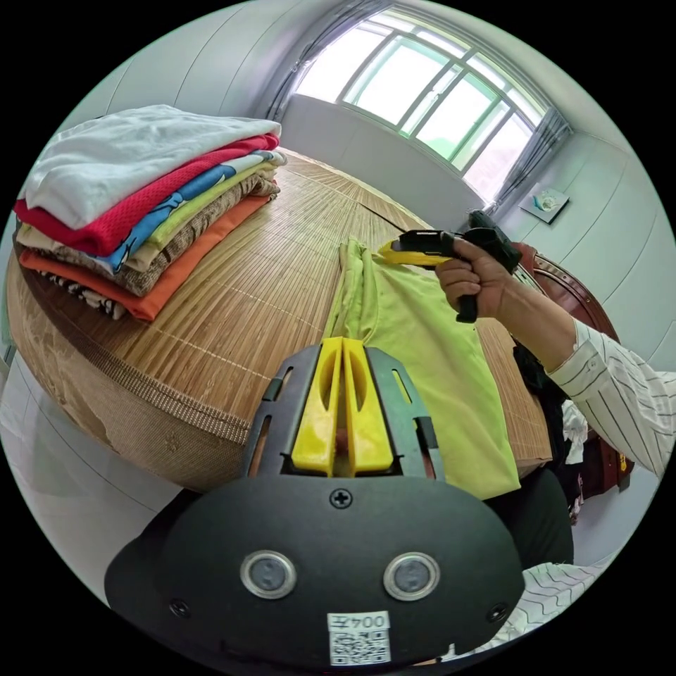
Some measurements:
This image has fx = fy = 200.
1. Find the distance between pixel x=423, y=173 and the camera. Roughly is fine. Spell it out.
One hundred seventy-five centimetres.
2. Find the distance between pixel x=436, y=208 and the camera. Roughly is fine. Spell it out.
Two hundred three centimetres.
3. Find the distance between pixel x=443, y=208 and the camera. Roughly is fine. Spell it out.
Two hundred one centimetres.
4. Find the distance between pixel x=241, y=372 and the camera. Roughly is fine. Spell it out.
Seventeen centimetres.
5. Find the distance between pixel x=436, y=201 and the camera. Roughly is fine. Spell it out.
One hundred ninety-six centimetres.
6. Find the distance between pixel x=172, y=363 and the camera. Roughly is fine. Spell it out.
Fourteen centimetres.
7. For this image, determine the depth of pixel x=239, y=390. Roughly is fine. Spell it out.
Sixteen centimetres.
